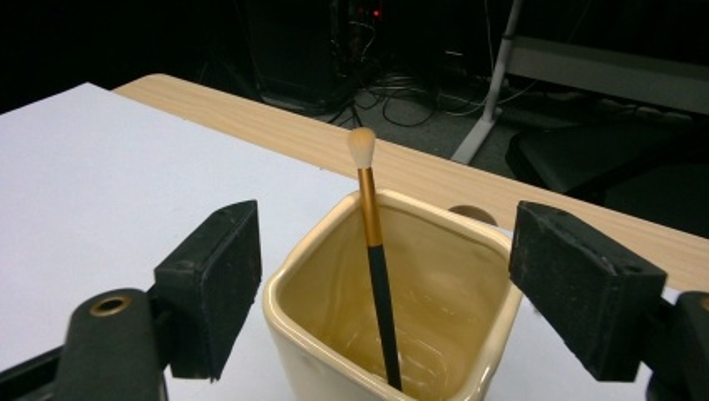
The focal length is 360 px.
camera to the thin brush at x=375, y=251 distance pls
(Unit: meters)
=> approx. 0.158m
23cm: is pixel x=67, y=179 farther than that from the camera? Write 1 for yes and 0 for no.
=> 1
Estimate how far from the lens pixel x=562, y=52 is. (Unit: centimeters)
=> approx. 131.6cm
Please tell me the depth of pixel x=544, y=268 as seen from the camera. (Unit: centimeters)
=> approx. 8.2cm
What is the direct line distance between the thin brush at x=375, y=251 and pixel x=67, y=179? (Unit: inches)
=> approx. 13.8in
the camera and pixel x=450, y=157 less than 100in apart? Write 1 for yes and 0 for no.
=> 1
